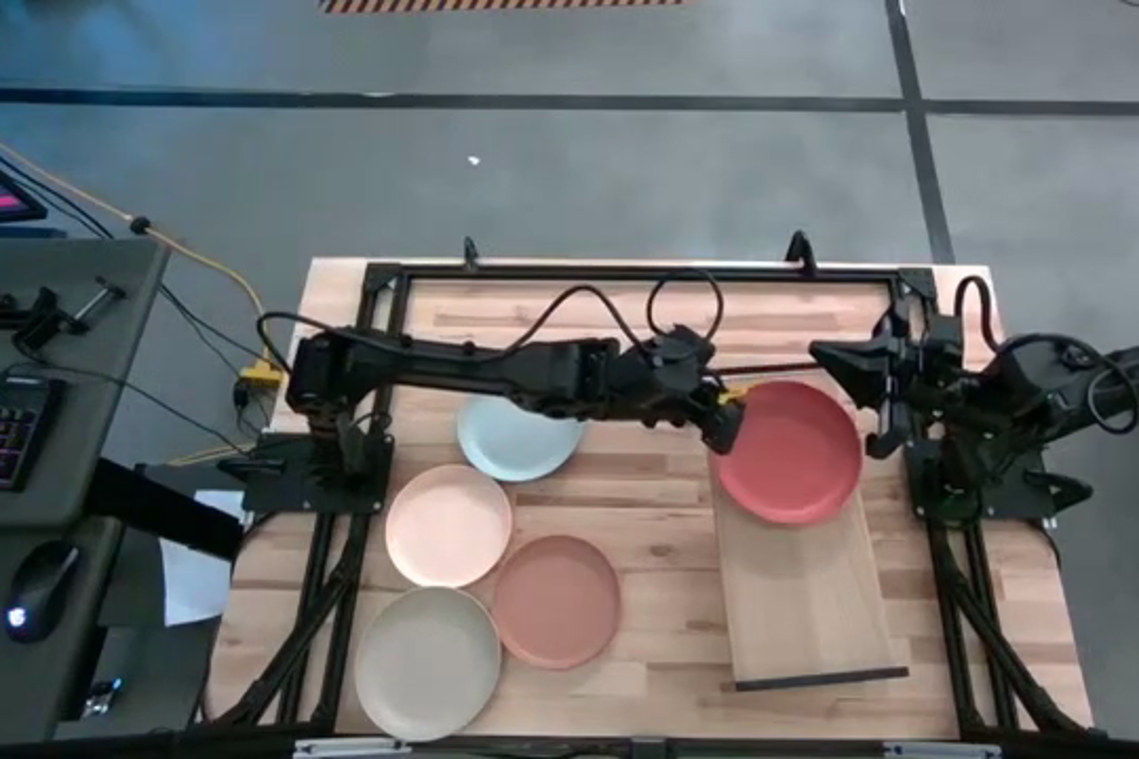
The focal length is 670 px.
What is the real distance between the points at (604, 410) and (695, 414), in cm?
13.4
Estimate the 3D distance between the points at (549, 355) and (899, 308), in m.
0.368
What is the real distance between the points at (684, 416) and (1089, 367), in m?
0.430
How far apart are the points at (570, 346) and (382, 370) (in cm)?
18.6
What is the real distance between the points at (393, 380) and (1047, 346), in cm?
61.6
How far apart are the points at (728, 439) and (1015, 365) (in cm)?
28.4
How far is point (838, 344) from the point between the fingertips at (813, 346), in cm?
2.5
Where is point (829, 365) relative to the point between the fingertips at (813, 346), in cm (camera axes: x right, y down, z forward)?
1.7, 1.9, -0.2
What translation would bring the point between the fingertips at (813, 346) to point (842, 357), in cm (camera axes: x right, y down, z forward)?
2.6, 1.1, -1.4
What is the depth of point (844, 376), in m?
0.679
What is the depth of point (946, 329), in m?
0.618
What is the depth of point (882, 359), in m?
0.655
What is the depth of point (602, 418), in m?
0.732
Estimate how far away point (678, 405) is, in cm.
76.3
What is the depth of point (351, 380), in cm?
66.2
